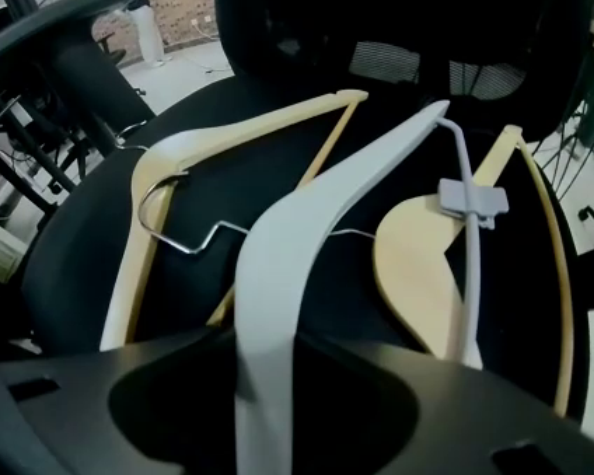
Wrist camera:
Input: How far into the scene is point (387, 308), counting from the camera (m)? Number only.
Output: 0.125
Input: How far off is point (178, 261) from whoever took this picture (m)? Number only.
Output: 0.134
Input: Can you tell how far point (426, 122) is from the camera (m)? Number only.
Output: 0.174
